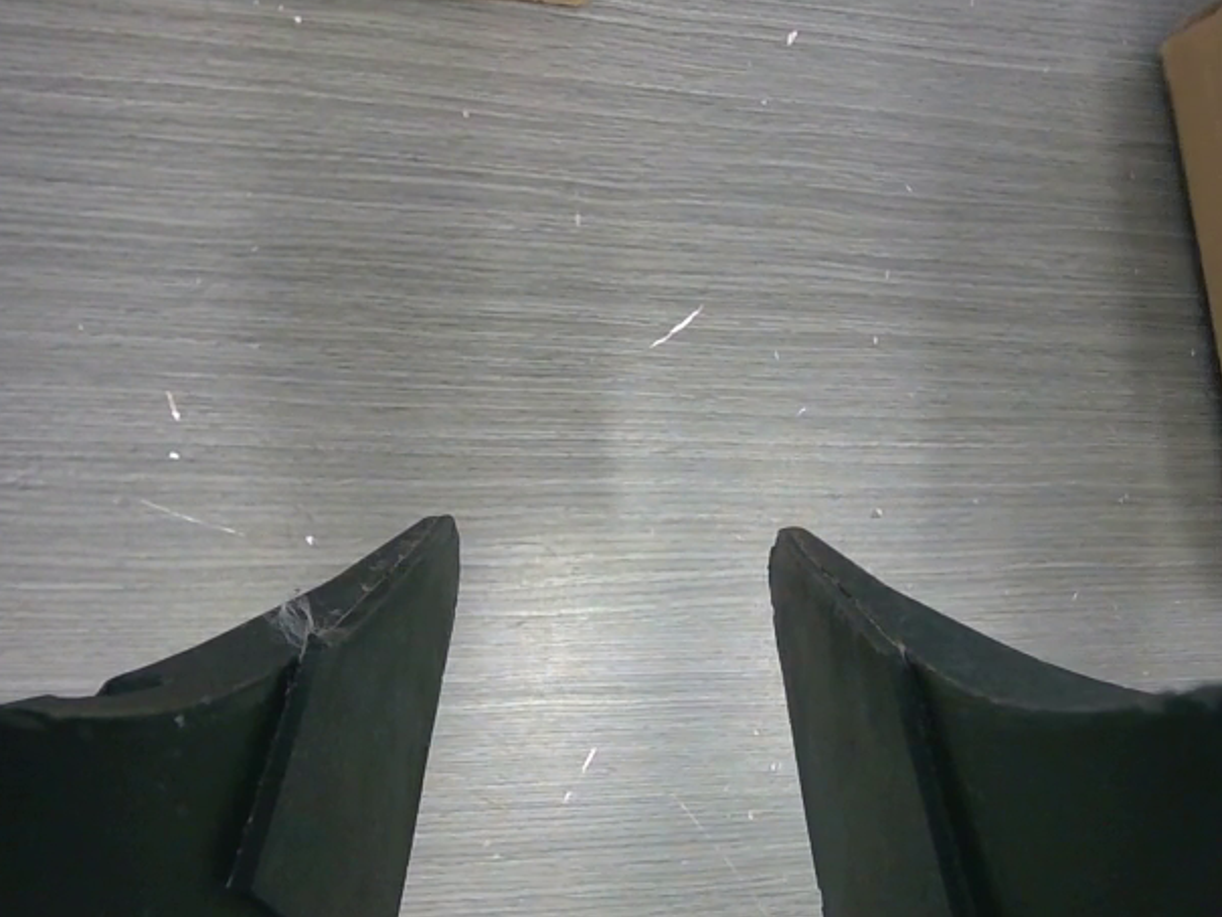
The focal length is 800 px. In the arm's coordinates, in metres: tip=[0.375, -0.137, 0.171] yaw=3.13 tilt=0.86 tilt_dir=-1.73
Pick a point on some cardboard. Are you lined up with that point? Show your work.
Cardboard: at (1212, 57)
Where the gripper would land if lowered straight down: (537, 471)
Gap right in the image ≈ 0.259 m
Gap up in the image ≈ 0.165 m
Image right, in the arm's axes = (cos(yaw), sin(yaw)) = (cos(3.13), sin(3.13)) = (-1.000, 0.012)
Image up, in the arm's axes = (-sin(yaw), cos(yaw)) = (-0.012, -1.000)
Move = gap right × image right + gap up × image up = 0.259 × (-1.000, 0.012) + 0.165 × (-0.012, -1.000) = (-0.261, -0.162) m
Target = tip + move = (0.375, -0.137) + (-0.261, -0.162) = (0.114, -0.299) m
Distance to move = √((-0.261)² + (-0.162)²) = 0.307 m
Lined up (within 0.02 m)? 0.307 ≥ 0.02, so no
